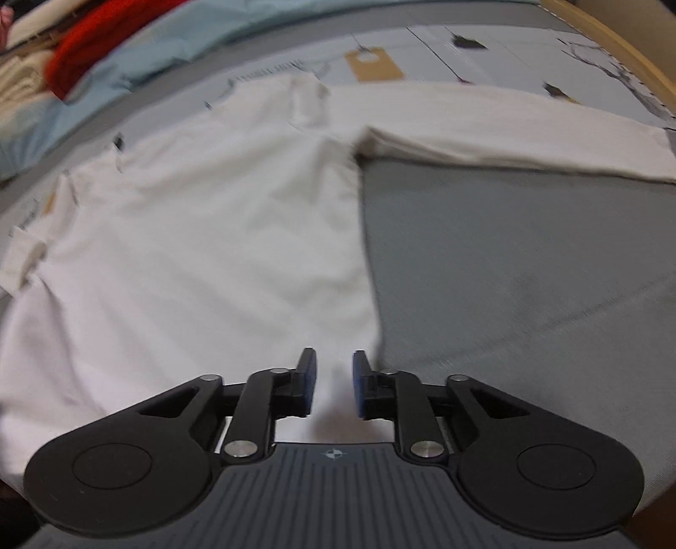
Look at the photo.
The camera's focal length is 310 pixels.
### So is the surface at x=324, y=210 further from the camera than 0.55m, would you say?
nope

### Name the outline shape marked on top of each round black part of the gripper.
A circle

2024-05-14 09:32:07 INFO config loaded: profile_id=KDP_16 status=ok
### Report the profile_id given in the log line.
The profile_id is KDP_16.

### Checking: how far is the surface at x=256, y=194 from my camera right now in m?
0.278

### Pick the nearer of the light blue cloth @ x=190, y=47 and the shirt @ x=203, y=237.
shirt

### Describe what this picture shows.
A white long-sleeved garment lies spread out on a grey surface, with a black two-fingered gripper in front of it.

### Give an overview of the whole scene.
A white garment is spread on a grey surface, with one sleeve stretched out to the right. Behind it are a light blue cloth and a pile of fabrics that includes something red. A black gripper with two fingers reaches in from the bottom edge.

